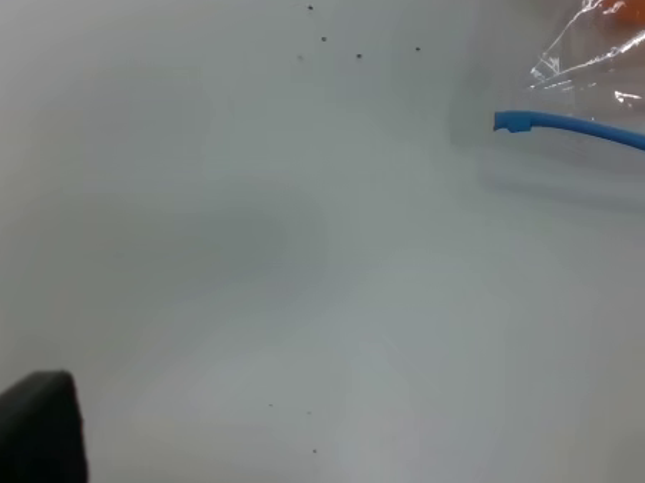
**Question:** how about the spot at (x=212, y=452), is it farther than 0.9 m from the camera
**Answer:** Nope

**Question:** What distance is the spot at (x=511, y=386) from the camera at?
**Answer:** About 0.358 m

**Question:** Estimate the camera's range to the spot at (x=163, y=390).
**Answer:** About 0.356 m

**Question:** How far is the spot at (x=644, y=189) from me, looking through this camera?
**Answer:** About 0.410 m

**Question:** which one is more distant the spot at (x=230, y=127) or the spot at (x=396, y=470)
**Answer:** The spot at (x=230, y=127)

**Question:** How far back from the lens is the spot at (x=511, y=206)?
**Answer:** About 0.403 m

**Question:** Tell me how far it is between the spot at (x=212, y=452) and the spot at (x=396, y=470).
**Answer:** About 0.072 m

